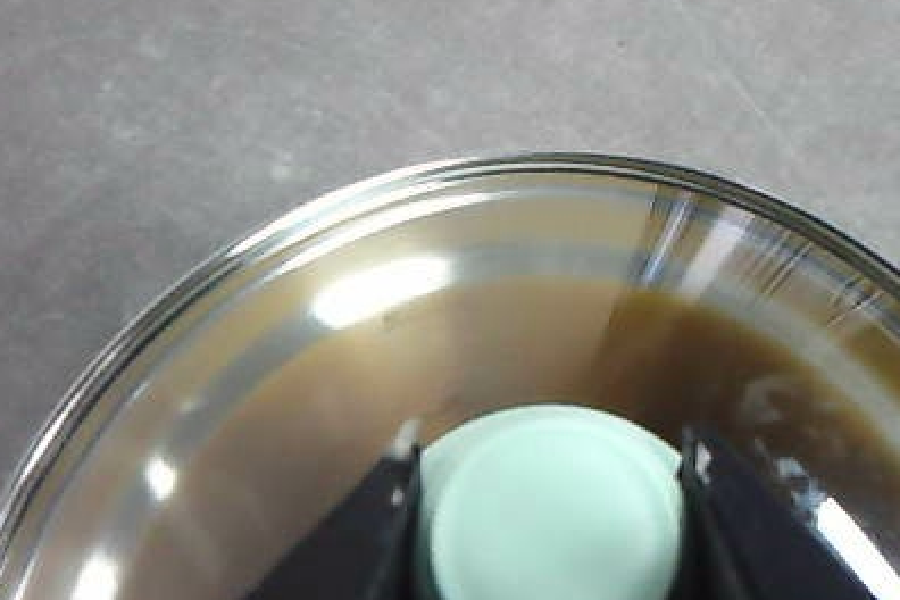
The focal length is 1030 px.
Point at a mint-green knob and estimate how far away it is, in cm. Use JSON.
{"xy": [548, 544], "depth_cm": 10.5}
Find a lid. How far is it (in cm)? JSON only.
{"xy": [664, 298], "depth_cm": 18.8}
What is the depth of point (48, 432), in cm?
16.1
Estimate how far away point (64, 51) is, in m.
0.411
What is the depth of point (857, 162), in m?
0.381
